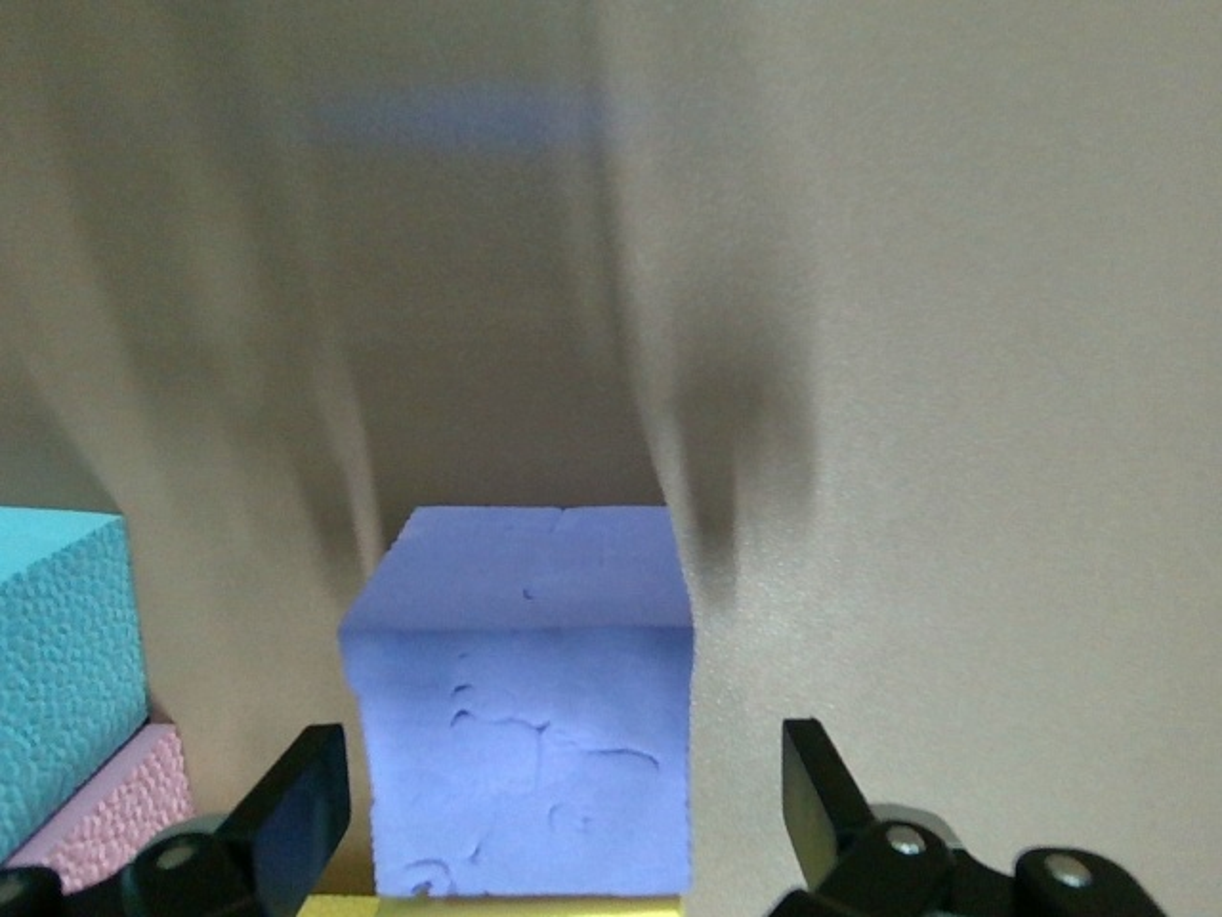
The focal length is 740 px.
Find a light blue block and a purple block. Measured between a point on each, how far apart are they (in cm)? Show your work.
Light blue block: pixel (73, 702), depth ≈ 17.3 cm
Purple block: pixel (516, 640), depth ≈ 12.7 cm
Gap in the image plane ≈ 11.4 cm
Depth gap = 17.3 − 12.7 = 4.6 cm
Total distance = √(gap in the image plane² + depth gap²) = √(11.4² + 4.6²) = 12.3 cm
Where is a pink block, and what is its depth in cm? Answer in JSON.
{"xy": [138, 793], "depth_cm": 18.8}
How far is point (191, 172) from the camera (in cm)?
16.3
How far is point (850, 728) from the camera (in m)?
0.202
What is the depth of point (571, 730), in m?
0.131
